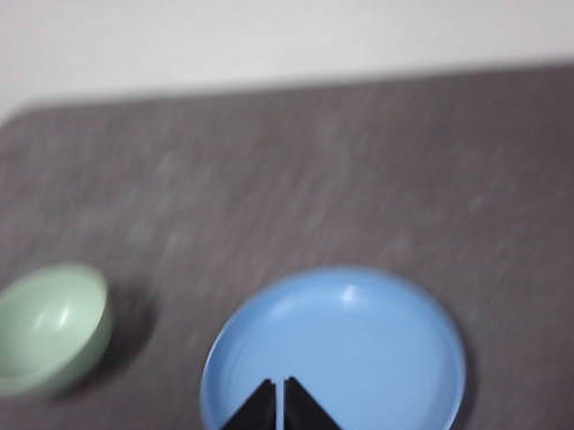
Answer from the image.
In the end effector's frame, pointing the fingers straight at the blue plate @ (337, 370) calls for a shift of 4.8 cm to the right and 15.3 cm down.
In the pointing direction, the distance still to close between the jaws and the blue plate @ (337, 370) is 25.5 cm.
